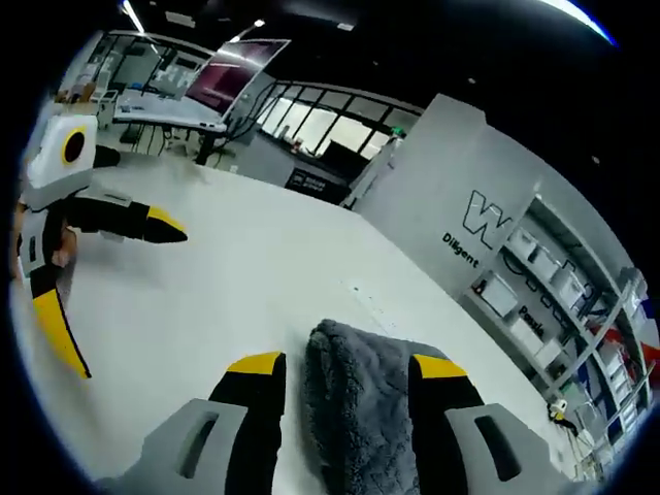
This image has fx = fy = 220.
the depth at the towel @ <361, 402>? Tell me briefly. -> The camera depth at the towel @ <361, 402> is 0.13m.
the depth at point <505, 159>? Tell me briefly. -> The camera depth at point <505, 159> is 1.92m.
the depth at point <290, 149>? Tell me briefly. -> The camera depth at point <290, 149> is 2.13m.
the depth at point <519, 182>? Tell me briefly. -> The camera depth at point <519, 182> is 1.86m.
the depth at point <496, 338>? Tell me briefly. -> The camera depth at point <496, 338> is 1.92m.
